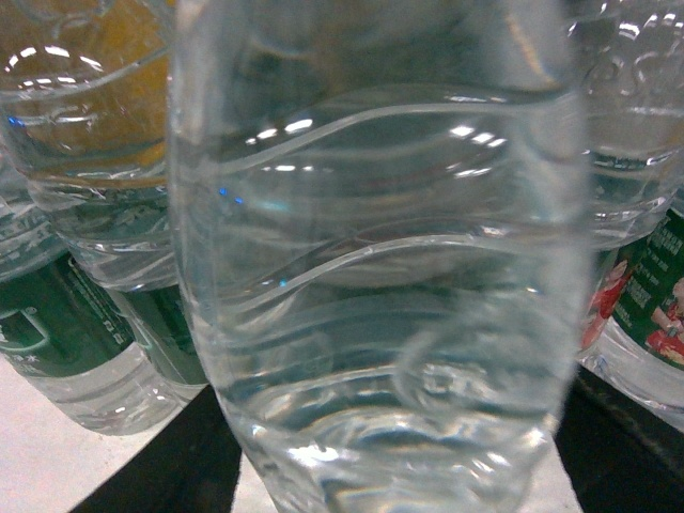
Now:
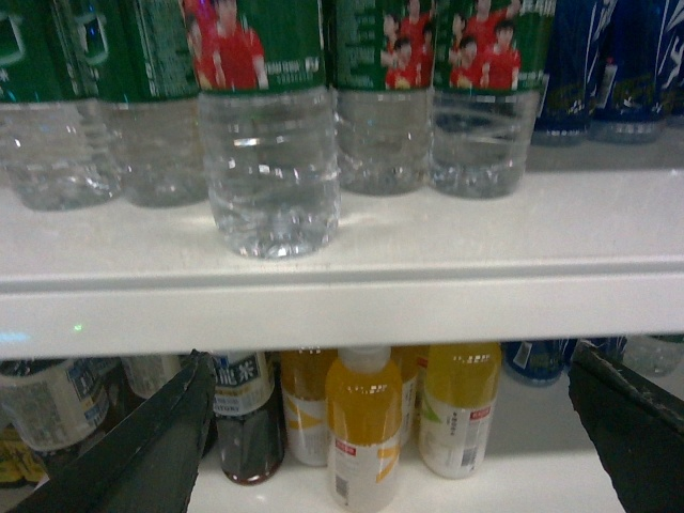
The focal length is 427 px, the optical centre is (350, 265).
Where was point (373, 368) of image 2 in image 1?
out of view
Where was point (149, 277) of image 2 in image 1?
out of view
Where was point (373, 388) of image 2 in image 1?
out of view
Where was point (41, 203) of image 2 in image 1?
[103, 429]
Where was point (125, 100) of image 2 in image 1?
[182, 381]
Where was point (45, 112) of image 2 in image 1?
[89, 376]
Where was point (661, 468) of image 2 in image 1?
on the gripper
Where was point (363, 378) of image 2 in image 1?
out of view
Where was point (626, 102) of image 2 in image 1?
out of view
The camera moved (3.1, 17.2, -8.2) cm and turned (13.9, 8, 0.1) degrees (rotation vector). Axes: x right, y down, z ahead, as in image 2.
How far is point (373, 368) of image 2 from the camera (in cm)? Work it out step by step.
Match in image 1: out of view, so can't triangulate
Depth by eye ≈ 32.5 cm
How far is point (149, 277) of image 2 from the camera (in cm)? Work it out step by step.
Match in image 1: out of view, so can't triangulate
Depth by eye ≈ 19.1 cm
